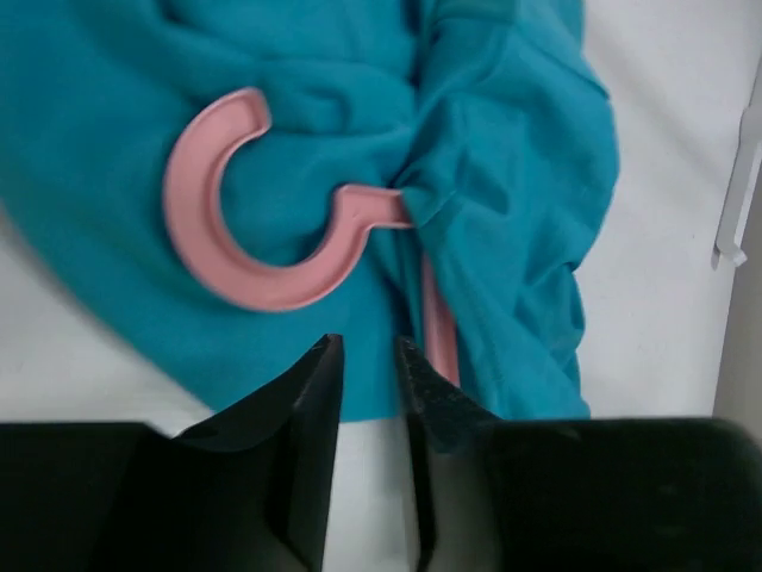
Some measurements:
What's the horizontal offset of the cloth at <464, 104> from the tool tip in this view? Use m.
0.044 to the right
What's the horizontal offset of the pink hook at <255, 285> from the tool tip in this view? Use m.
0.043 to the left
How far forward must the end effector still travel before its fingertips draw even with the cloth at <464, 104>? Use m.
0.121
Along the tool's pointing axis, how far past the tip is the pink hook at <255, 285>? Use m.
0.031
